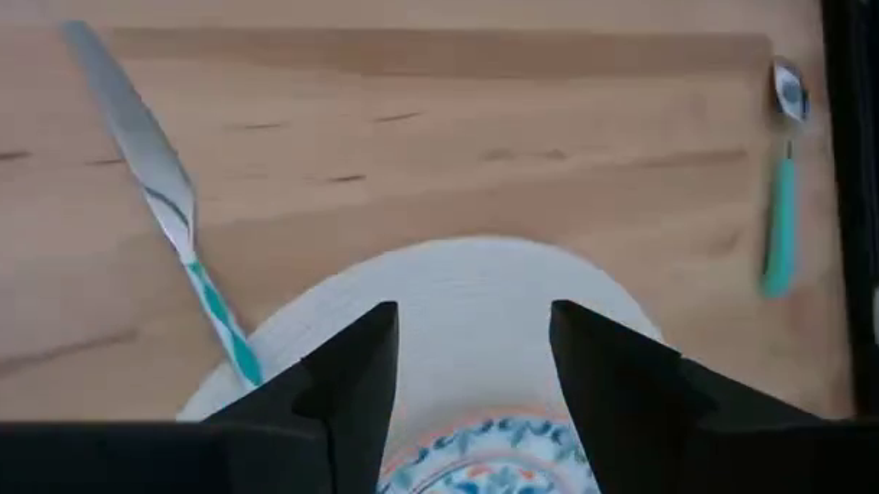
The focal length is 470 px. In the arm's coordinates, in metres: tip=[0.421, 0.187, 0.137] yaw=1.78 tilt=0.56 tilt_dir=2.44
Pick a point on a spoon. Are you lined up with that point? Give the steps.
Spoon: at (791, 91)
Where the gripper would land: (331, 271)
Gap right in the picture ~ 0.391 m
Gap up in the picture ~ 0.138 m
Picture right, in the arm's axes = (cos(yaw), sin(yaw)) = (cos(1.78), sin(1.78)) = (-0.208, 0.978)
Picture up, in the arm's axes = (-sin(yaw), cos(yaw)) = (-0.978, -0.208)
Move = gap right * picture right + gap up * picture up = 0.391 * (-0.208, 0.978) + 0.138 * (-0.978, -0.208) = (-0.216, 0.354) m
New position = tip + move = (0.421, 0.187) + (-0.216, 0.354) = (0.205, 0.541) m
Distance to move = sqrt((-0.216)**2 + 0.354**2) = 0.415 m
Lined up (within 0.02 m)? 0.415 >= 0.02, so no
